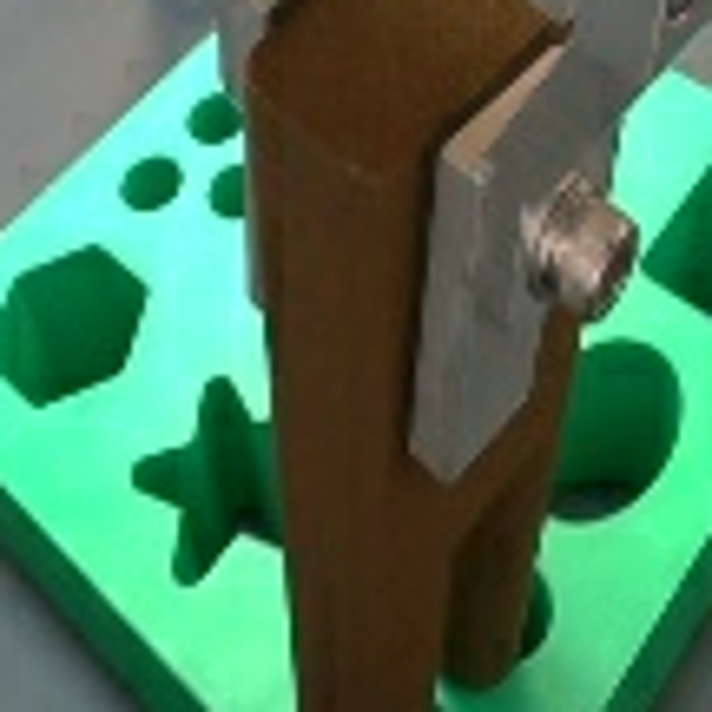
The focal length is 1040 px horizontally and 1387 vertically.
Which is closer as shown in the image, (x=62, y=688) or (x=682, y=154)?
(x=62, y=688)

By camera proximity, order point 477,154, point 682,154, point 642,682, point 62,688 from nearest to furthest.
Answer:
point 477,154 → point 642,682 → point 62,688 → point 682,154

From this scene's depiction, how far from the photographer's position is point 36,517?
0.952ft

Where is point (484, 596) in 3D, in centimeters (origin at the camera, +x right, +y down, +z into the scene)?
(2.8, 4.0, 22.4)

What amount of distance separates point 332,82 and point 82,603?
0.21 meters

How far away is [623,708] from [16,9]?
15.49 inches

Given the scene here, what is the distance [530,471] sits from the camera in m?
0.20

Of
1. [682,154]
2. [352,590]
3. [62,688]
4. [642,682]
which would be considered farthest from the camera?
[682,154]

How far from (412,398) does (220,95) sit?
263 mm

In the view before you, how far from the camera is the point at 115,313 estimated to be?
357mm

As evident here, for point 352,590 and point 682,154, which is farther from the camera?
point 682,154

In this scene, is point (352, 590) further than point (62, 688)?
No

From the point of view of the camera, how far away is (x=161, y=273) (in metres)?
0.34

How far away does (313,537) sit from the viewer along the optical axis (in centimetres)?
16.4

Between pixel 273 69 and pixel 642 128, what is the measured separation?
256 mm

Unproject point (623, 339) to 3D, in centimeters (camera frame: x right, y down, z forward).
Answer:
(7.8, -0.3, 30.8)

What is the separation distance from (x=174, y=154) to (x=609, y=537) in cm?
18.3

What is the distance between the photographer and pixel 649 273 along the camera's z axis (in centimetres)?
33.6

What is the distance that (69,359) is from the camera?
366 mm

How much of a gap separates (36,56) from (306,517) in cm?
37.9

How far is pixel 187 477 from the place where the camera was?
30.7 cm

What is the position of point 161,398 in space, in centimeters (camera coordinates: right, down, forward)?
(-5.8, 1.0, 30.9)

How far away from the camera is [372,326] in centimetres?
12.8
